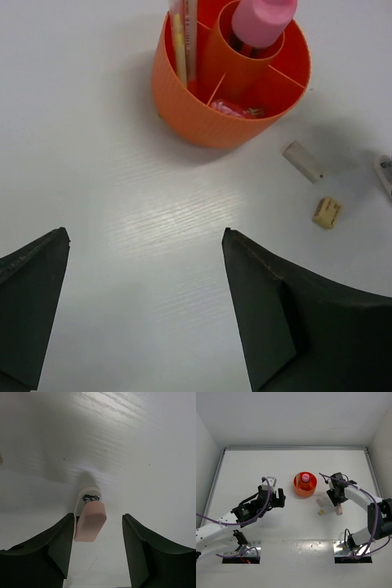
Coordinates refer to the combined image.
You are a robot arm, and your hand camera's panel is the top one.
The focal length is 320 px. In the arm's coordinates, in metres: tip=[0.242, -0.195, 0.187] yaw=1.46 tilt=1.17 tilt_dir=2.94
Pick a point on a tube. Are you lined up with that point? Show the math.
Tube: at (262, 16)
Where the gripper would land if lowered straight down: (113, 266)
Gap right in the image ≈ 0.094 m
Gap up in the image ≈ 0.174 m
Image right, in the arm's axes = (cos(yaw), sin(yaw)) = (cos(1.46), sin(1.46)) = (0.111, 0.994)
Image up, in the arm's axes = (-sin(yaw), cos(yaw)) = (-0.994, 0.111)
Move = gap right × image right + gap up × image up = 0.094 × (0.111, 0.994) + 0.174 × (-0.994, 0.111) = (-0.163, 0.113) m
New position = tip + move = (0.242, -0.195) + (-0.163, 0.113) = (0.079, -0.082) m
Length of the move = √((-0.163)² + 0.113²) = 0.198 m
Lined up (within 0.02 m)? 0.198 ≥ 0.02, so no
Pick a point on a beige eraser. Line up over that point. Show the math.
Beige eraser: at (302, 161)
Where the gripper would land if lowered straight down: (113, 266)
Gap right in the image ≈ 0.221 m
Gap up in the image ≈ 0.123 m
Image right, in the arm's axes = (cos(yaw), sin(yaw)) = (cos(1.46), sin(1.46)) = (0.111, 0.994)
Image up, in the arm's axes = (-sin(yaw), cos(yaw)) = (-0.994, 0.111)
Move = gap right × image right + gap up × image up = 0.221 × (0.111, 0.994) + 0.123 × (-0.994, 0.111) = (-0.098, 0.233) m
New position = tip + move = (0.242, -0.195) + (-0.098, 0.233) = (0.144, 0.038) m
Length of the move = √((-0.098)² + 0.233²) = 0.253 m
Lined up before moving (within 0.02 m)? 0.253 ≥ 0.02, so no
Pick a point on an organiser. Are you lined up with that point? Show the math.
Organiser: at (197, 114)
Where the gripper would land if lowered straight down: (113, 266)
Gap right in the image ≈ 0.066 m
Gap up in the image ≈ 0.130 m
Image right, in the arm's axes = (cos(yaw), sin(yaw)) = (cos(1.46), sin(1.46)) = (0.111, 0.994)
Image up, in the arm's axes = (-sin(yaw), cos(yaw)) = (-0.994, 0.111)
Move = gap right × image right + gap up × image up = 0.066 × (0.111, 0.994) + 0.130 × (-0.994, 0.111) = (-0.122, 0.080) m
New position = tip + move = (0.242, -0.195) + (-0.122, 0.080) = (0.120, -0.115) m
Length of the move = √((-0.122)² + 0.080²) = 0.146 m
Lined up (within 0.02 m)? 0.146 ≥ 0.02, so no
